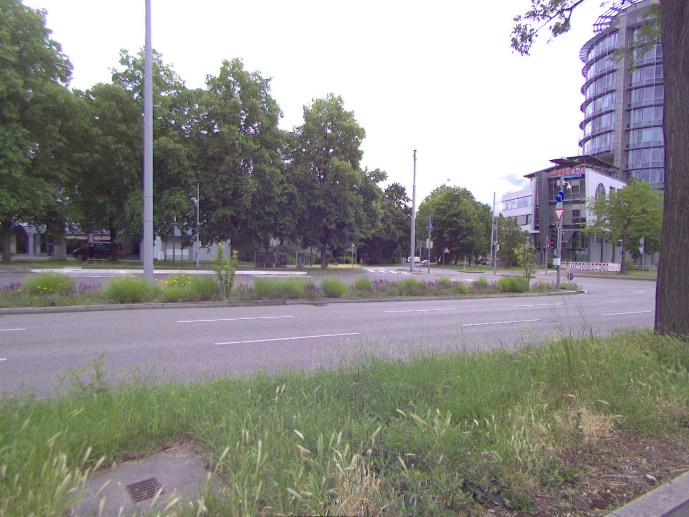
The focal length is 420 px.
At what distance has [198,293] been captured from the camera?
535 inches

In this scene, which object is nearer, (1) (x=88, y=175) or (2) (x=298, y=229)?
(1) (x=88, y=175)

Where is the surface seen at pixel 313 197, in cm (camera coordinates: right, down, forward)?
(-261, -477, 3467)

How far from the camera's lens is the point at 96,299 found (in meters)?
12.5

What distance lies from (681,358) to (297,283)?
11.6 meters

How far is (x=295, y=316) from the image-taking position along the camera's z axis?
422 inches

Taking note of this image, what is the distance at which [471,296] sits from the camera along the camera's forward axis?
18464 millimetres

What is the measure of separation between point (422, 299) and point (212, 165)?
2098 cm

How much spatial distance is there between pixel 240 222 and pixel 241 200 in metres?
2.35

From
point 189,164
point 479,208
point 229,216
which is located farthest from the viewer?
point 479,208

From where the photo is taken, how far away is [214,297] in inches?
550

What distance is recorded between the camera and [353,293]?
1642 centimetres

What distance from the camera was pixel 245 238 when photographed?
3411 cm

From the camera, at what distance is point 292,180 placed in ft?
112

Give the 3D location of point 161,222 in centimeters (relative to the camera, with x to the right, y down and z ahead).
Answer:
(-1299, -247, 2951)

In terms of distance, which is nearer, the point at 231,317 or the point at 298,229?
the point at 231,317

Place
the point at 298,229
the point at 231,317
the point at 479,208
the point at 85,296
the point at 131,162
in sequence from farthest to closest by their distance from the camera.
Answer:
the point at 479,208 → the point at 298,229 → the point at 131,162 → the point at 85,296 → the point at 231,317

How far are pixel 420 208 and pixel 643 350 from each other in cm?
6535

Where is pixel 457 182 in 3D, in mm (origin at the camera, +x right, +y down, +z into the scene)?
(20241, -13142, 77360)

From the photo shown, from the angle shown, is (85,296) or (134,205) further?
(134,205)

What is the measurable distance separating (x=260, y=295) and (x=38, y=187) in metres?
19.0

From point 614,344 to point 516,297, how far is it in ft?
40.3

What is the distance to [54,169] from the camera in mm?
25671
